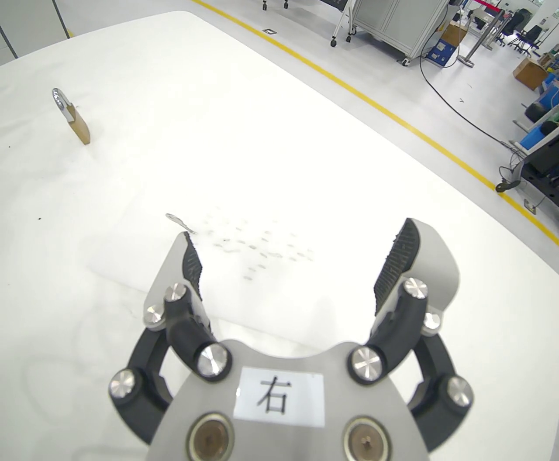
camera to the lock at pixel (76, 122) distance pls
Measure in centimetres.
Roughly 23.1 cm.
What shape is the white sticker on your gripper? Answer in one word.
Rectangular
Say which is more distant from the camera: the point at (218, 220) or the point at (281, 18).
The point at (281, 18).
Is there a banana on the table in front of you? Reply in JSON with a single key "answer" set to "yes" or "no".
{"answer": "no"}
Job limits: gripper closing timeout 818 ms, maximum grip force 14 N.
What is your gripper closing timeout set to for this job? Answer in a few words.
818 ms
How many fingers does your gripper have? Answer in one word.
Two
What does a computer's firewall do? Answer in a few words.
Filters network traffic
